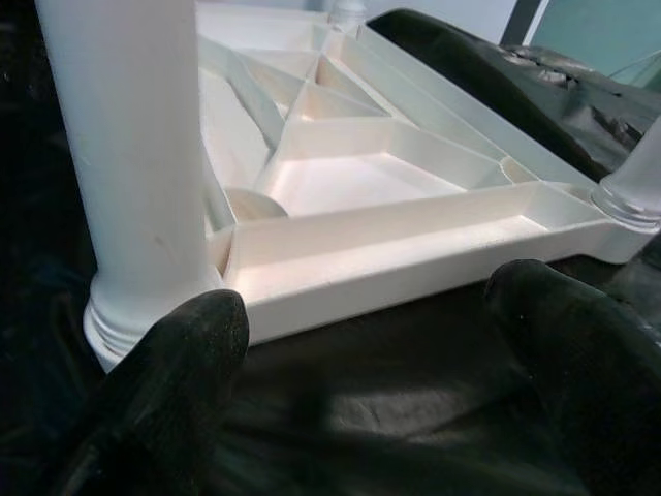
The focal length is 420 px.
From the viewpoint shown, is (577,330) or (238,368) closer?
(577,330)

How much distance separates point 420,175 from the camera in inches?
14.00

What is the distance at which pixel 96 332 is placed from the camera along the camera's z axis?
0.161 metres

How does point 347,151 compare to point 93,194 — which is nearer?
point 93,194

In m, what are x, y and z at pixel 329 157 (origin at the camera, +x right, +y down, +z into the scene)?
(-0.005, -0.073, 0.344)

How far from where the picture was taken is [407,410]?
0.648 ft

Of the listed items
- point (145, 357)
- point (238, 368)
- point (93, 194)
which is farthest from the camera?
point (93, 194)

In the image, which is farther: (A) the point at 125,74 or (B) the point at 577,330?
(A) the point at 125,74

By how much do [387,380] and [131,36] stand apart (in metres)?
0.174

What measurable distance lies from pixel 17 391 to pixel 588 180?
0.387m

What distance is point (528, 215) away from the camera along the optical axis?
331 mm

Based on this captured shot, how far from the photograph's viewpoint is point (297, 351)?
209mm

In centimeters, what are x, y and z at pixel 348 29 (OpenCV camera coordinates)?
(1.6, -28.1, 54.0)

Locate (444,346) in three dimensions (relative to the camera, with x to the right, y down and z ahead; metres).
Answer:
(0.059, 0.054, 0.229)

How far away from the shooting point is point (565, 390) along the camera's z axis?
0.076m

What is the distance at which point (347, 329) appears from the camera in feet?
0.738

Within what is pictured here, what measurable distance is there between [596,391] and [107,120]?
12.8cm

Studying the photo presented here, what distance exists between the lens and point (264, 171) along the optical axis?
308 millimetres

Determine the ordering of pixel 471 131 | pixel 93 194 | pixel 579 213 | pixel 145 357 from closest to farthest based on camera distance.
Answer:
1. pixel 145 357
2. pixel 93 194
3. pixel 579 213
4. pixel 471 131

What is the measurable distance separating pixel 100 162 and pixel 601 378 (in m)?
0.131

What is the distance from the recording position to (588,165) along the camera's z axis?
1.298 ft

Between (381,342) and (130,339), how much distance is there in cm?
12.2
